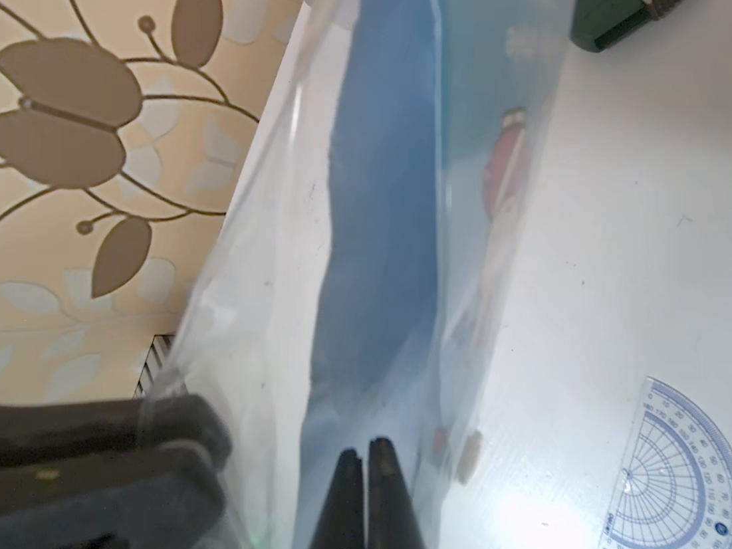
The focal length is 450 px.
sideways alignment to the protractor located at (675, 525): 14.3 cm to the right
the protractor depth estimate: 20.2 cm
